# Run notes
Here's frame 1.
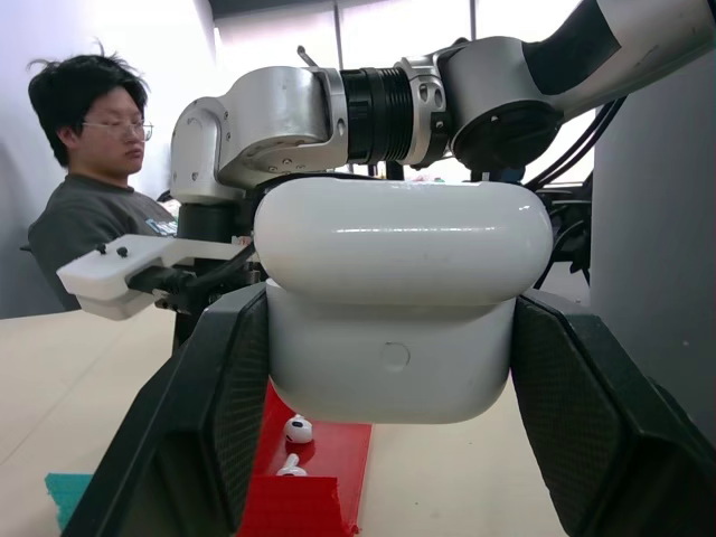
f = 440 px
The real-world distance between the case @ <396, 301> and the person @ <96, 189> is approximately 101.1cm.
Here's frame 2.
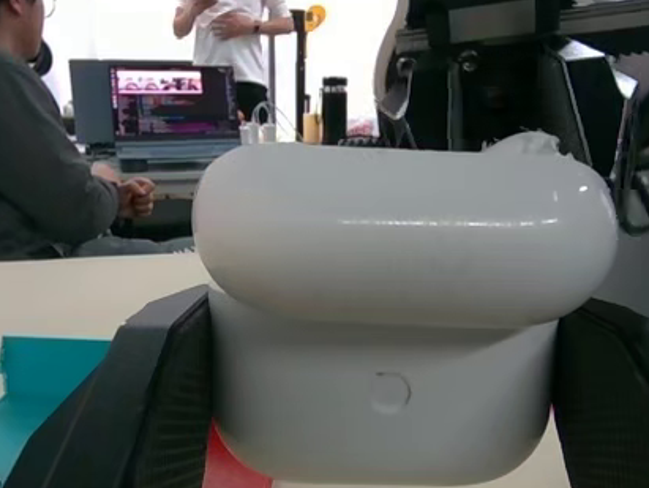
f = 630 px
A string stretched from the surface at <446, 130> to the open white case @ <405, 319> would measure 8.8cm.
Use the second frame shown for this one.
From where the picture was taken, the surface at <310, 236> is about 7.3cm away.
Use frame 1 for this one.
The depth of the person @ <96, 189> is 91.2cm.
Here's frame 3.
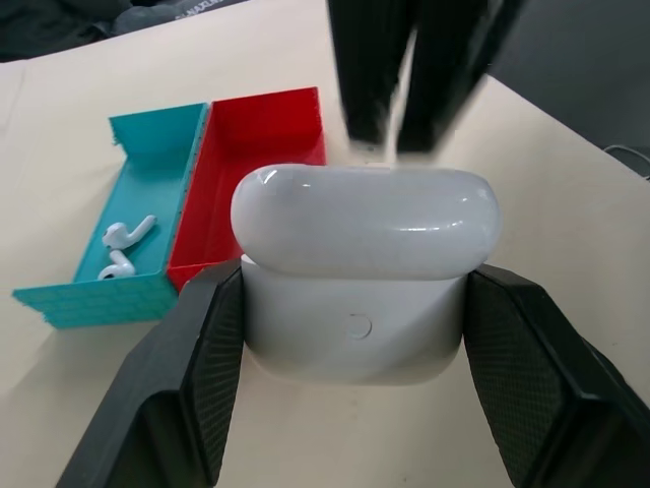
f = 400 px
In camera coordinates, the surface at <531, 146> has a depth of 32.6cm.
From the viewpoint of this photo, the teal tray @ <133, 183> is 35.4cm away.
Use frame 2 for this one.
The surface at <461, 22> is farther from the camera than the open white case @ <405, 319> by 7.1cm.
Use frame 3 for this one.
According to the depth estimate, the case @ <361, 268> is 7.9cm from the camera.
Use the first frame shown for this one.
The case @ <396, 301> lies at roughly 8.1cm from the camera.
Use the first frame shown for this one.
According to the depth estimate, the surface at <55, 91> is 87.9cm from the camera.
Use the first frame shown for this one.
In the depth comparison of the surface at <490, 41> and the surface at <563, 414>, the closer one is the surface at <563, 414>.
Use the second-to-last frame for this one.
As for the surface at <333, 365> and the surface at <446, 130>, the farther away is the surface at <446, 130>.
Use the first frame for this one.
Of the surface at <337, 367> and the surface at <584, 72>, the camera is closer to the surface at <337, 367>.
